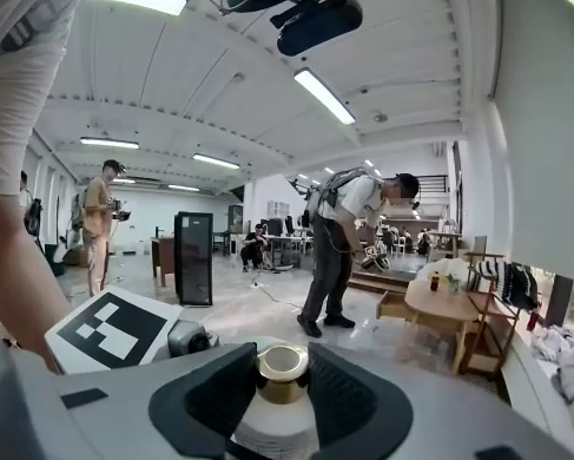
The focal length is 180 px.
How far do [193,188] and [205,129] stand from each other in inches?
108.13

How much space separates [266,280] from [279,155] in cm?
321.5

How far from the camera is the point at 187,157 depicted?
4.501 metres

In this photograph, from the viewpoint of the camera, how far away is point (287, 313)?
1.831 m

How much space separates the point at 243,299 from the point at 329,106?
2.824 meters

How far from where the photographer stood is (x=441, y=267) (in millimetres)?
2150

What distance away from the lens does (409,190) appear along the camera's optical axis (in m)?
1.174

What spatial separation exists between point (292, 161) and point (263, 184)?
3.608 feet

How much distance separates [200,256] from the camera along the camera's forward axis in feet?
6.224

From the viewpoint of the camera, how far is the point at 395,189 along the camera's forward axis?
1.236 m

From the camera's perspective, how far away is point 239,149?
428.8cm

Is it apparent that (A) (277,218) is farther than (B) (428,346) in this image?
Yes

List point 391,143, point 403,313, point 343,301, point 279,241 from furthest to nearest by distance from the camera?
point 279,241
point 391,143
point 343,301
point 403,313

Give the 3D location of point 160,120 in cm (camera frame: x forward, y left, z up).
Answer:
(267.2, 228.0, 208.6)

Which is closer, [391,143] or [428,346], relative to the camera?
[428,346]

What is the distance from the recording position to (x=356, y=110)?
264.7cm

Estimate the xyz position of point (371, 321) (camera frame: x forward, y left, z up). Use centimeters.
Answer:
(161.6, -90.8, -94.2)
